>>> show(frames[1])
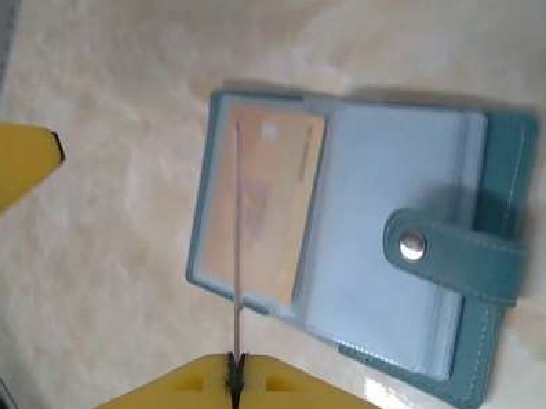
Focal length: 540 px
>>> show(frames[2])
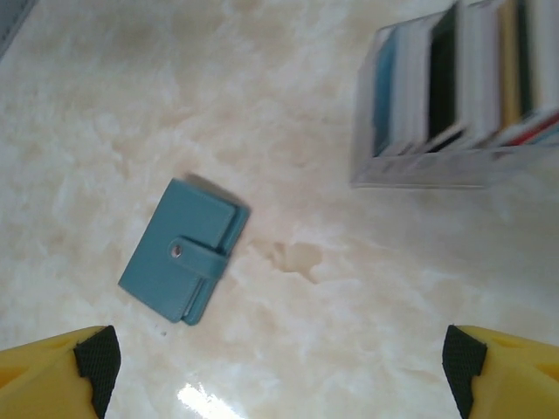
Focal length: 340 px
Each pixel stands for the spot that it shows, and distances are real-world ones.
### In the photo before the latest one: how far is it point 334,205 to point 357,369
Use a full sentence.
Taking depth into account, point 334,205 and point 357,369 are 6.8 cm apart.

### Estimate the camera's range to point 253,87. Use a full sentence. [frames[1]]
The camera depth at point 253,87 is 27.3 cm.

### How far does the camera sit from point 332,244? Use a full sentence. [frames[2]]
From the lens, point 332,244 is about 25.8 cm away.

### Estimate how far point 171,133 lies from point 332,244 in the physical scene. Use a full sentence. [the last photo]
Between point 332,244 and point 171,133, the distance is 19.6 cm.

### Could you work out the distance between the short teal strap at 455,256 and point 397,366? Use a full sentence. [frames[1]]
Measured point to point, the short teal strap at 455,256 and point 397,366 are 5.4 cm apart.

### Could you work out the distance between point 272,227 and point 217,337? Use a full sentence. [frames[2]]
The real-world distance between point 272,227 and point 217,337 is approximately 9.6 cm.

